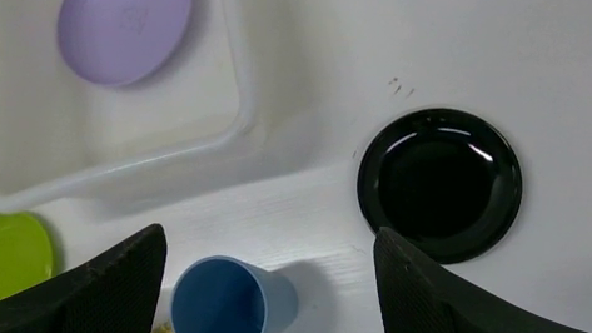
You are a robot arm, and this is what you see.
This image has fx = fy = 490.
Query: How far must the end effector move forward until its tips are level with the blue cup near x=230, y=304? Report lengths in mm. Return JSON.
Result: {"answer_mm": 130}
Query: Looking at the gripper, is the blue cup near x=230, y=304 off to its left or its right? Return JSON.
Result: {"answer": "left"}
